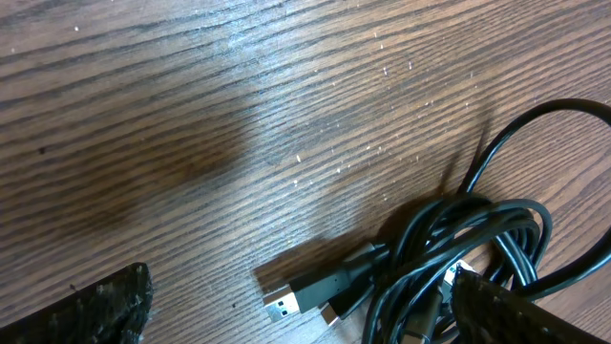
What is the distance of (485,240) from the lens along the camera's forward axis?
5.28 inches

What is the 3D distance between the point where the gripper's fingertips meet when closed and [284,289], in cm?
4.0

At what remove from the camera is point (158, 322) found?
5.04 inches

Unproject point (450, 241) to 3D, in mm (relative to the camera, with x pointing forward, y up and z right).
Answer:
(133, -30, 62)

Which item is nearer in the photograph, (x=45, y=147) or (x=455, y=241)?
(x=45, y=147)

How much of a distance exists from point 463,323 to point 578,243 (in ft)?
0.590

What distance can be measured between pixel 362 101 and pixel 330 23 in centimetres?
3.4

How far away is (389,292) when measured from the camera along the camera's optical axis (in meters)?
0.127

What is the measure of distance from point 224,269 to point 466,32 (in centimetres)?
15.3

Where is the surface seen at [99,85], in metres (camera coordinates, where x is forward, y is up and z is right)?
(0.103, 0.029, -0.070)

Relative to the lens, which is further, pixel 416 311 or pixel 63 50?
pixel 416 311

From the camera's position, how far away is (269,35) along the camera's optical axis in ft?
0.383

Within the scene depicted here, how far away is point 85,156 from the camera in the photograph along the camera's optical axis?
107mm

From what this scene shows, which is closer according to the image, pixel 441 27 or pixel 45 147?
pixel 45 147

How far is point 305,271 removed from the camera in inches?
5.69

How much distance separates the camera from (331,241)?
0.145 meters

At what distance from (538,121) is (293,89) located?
0.464ft

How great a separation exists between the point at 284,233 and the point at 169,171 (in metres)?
0.054

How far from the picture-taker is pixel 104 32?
10.1 cm

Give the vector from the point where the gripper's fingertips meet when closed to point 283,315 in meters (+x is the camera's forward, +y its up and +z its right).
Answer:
(0.036, -0.027, -0.009)

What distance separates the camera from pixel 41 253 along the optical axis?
109 mm

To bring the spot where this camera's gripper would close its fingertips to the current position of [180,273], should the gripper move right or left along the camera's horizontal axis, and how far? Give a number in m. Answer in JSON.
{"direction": "left", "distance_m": 0.050}

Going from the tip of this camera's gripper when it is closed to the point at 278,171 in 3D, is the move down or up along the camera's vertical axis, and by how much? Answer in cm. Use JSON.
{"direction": "up", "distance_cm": 3.4}

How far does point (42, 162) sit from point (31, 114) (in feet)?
0.053

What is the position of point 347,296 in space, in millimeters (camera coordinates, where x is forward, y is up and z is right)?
(143, -57, 19)
